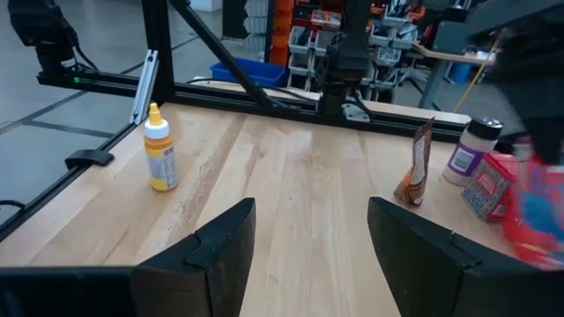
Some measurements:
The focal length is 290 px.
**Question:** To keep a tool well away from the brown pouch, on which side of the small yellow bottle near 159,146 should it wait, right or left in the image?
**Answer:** left

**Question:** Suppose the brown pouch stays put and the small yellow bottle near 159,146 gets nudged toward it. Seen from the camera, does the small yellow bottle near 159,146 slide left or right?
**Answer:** right

